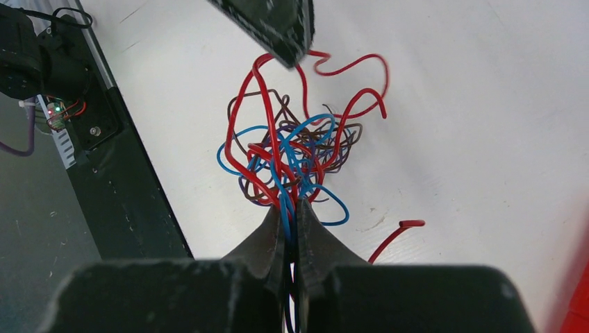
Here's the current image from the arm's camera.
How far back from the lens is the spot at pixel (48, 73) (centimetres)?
37.0 cm.
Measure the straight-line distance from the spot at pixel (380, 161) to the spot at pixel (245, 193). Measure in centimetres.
16.4 cm.
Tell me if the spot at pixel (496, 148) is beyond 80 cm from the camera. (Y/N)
N.
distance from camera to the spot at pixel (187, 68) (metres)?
0.396 m.
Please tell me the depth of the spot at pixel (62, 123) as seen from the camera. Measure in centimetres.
44.2 cm.
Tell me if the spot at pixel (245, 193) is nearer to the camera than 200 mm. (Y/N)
N.
